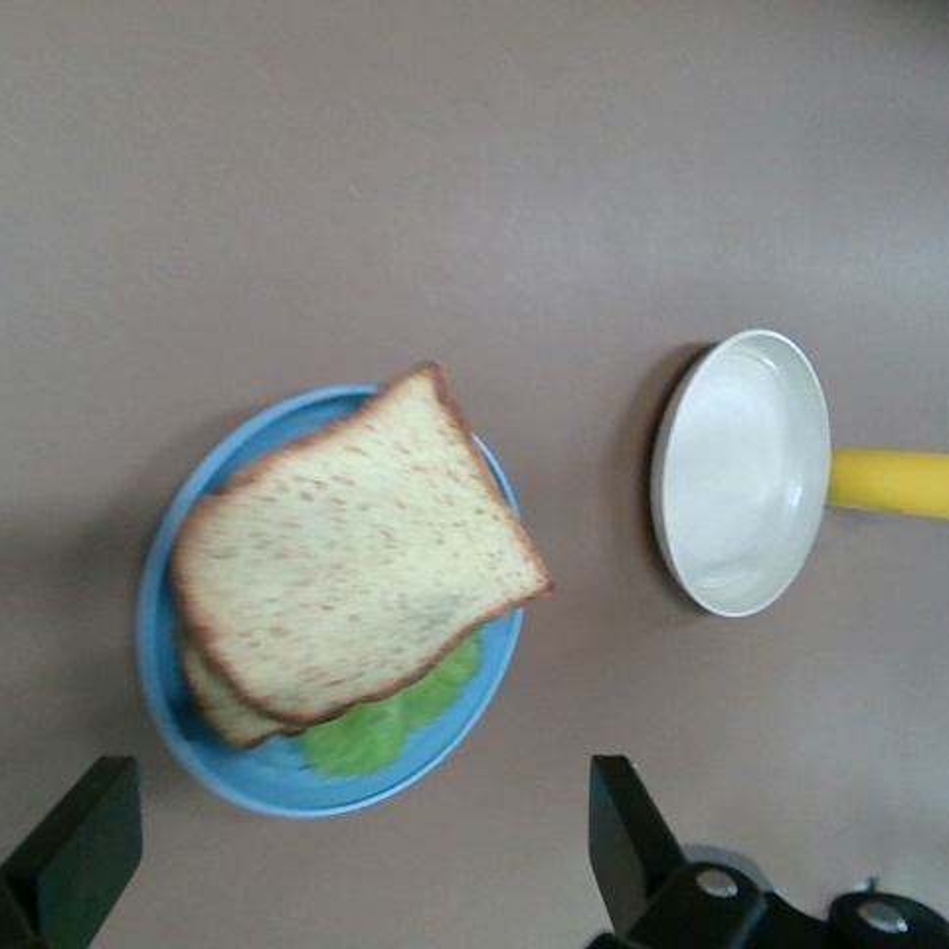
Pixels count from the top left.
Q1. Is the bread slice at [358, 548] within a radius of 8 cm around the gripper fingertips?
A1. nope

Q2. Is the blue plate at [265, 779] within a radius of 9 cm around the gripper fingertips?
A2. nope

